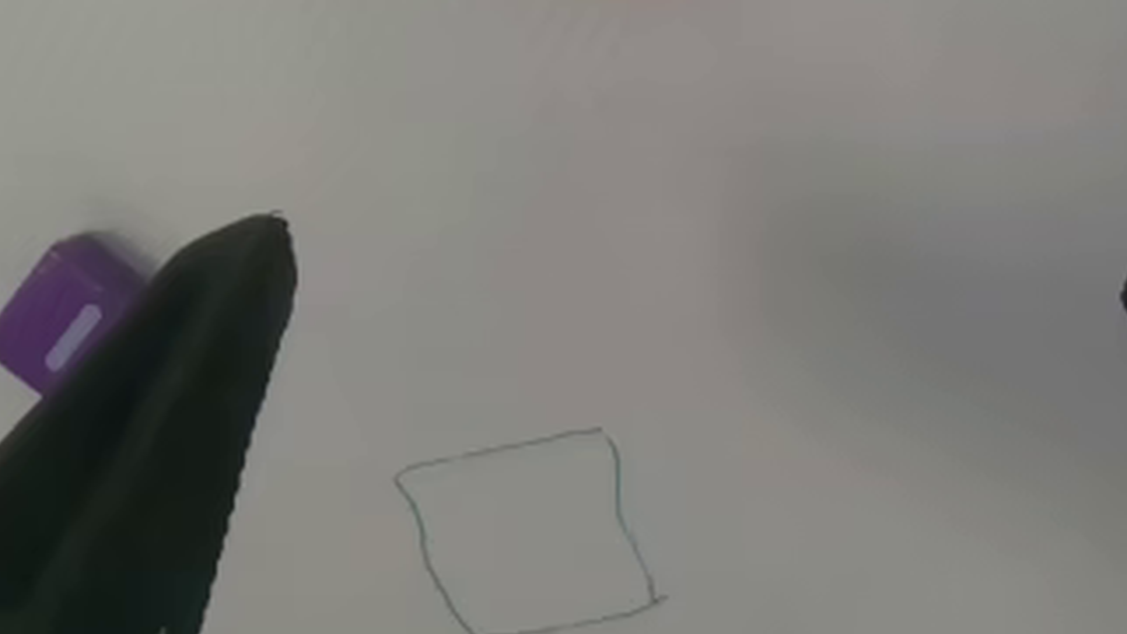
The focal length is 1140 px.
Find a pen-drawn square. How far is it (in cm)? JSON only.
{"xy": [533, 555], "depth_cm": 26.7}
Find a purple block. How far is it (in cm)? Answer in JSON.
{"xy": [75, 299], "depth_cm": 23.4}
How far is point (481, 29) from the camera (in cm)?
23.6
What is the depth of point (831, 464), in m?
0.26
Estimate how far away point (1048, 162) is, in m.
0.24
